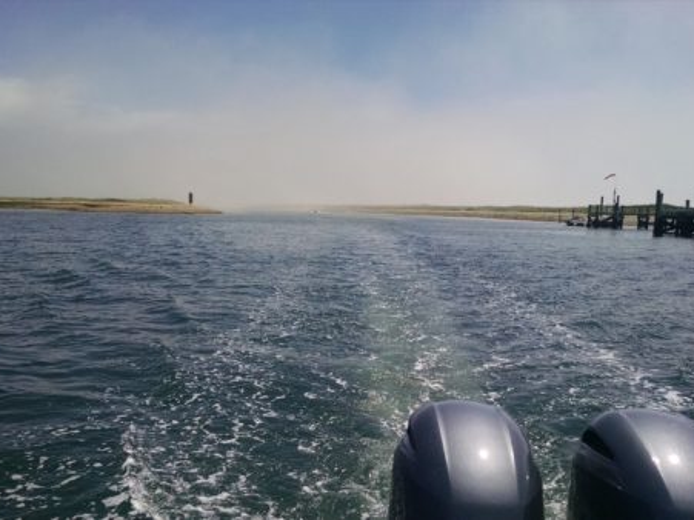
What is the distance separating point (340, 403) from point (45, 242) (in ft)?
111

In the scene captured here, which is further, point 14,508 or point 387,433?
point 387,433

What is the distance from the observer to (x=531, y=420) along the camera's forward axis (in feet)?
27.4

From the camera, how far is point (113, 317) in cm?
1401

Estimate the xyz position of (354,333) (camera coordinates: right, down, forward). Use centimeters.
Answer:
(17, 171, 1331)

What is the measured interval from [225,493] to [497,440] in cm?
339

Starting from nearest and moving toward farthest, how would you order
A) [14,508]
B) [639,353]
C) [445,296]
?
[14,508]
[639,353]
[445,296]

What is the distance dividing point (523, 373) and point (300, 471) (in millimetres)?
5813

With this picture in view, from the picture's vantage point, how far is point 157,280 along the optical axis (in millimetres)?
20841

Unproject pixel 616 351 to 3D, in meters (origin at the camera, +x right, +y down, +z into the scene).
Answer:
(5.95, 2.03, 13.02)

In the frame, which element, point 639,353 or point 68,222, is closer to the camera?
point 639,353

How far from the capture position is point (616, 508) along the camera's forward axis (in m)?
3.71

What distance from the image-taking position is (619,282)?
84.6ft

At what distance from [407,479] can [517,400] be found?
19.6ft

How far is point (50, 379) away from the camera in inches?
361

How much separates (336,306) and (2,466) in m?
10.9

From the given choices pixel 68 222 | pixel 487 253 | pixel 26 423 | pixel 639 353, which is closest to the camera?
pixel 26 423

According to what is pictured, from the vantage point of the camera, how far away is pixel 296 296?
712 inches

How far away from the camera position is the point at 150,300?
16.6 m

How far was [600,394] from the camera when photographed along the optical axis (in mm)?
9868

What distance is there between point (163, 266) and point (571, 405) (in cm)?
2015

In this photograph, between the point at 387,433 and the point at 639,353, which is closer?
the point at 387,433

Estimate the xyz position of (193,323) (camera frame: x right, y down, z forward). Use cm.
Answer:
(-373, 155, 1360)
